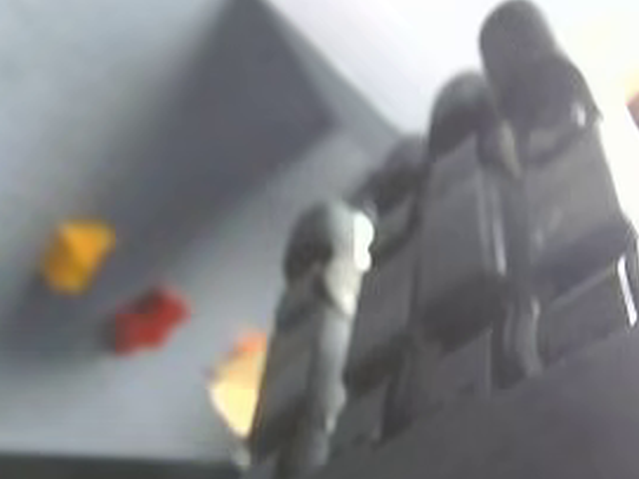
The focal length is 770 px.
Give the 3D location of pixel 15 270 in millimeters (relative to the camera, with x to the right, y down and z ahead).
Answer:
(-170, 17, 434)

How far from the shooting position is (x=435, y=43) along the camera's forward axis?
337 mm

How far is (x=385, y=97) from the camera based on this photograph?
336 millimetres

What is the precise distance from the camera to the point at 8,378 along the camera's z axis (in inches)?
20.04

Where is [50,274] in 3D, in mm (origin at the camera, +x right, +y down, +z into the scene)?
(-153, 20, 443)

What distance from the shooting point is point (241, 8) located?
39.9 centimetres

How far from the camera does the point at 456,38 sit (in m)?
0.34

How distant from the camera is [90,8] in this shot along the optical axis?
342 millimetres

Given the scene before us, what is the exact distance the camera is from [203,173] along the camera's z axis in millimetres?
481

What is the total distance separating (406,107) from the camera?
1.088 ft

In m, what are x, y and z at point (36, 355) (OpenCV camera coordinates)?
(-0.187, 0.077, 0.509)

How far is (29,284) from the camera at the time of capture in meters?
0.45
